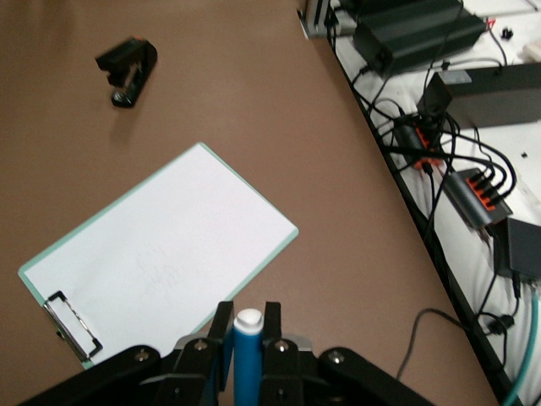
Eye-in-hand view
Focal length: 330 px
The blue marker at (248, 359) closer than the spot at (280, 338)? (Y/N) N
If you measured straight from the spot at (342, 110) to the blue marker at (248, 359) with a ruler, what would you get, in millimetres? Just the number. 516
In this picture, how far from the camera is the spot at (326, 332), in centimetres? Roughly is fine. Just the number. 41
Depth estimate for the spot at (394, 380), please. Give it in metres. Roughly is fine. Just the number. 0.10
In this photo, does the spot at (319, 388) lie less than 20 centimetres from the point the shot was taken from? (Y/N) Y
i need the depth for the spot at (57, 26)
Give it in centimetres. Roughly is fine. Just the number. 65
